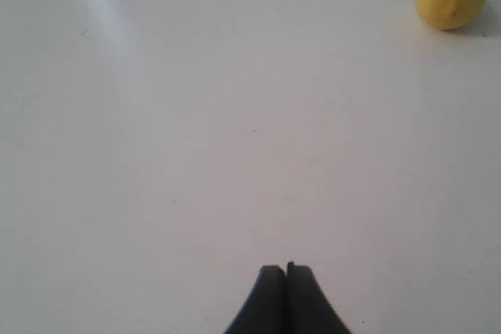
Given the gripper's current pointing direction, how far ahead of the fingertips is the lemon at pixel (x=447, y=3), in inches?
10 in forward.
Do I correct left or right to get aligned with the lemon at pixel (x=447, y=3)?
Right, I think.
